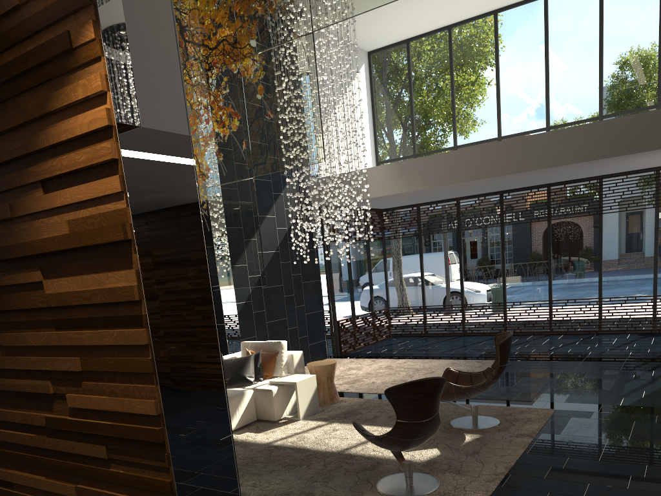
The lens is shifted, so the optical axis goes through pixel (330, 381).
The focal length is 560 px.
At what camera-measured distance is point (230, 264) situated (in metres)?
3.14

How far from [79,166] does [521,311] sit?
10.4 m

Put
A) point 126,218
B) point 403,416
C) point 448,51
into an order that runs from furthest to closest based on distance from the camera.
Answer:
1. point 448,51
2. point 403,416
3. point 126,218

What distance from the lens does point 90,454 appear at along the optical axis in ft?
6.84

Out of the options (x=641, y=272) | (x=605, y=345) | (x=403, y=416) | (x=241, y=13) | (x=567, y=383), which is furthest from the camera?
(x=641, y=272)

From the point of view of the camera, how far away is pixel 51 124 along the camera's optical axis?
180cm

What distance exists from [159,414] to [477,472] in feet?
10.5

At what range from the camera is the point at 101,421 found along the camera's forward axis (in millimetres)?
2012

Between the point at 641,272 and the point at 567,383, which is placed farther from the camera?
the point at 641,272

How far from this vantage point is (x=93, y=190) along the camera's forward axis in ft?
5.75

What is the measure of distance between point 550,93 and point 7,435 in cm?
1065

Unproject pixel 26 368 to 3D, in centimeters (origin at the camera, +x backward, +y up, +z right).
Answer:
(-218, 5, -119)

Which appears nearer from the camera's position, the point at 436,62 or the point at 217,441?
the point at 217,441

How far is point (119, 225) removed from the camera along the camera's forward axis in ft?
5.56

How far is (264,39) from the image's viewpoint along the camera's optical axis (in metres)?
2.71

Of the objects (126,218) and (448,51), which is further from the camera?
(448,51)

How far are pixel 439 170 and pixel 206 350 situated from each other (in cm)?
800

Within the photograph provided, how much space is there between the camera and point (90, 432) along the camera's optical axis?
80.5 inches

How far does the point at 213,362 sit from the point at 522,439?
12.5ft

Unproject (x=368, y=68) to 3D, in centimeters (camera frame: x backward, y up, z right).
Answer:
(-1153, 649, 78)

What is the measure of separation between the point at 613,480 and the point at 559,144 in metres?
5.78

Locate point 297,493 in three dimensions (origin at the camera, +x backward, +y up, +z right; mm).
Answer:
(-4390, -877, -257)

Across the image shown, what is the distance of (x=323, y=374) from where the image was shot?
23.0 ft
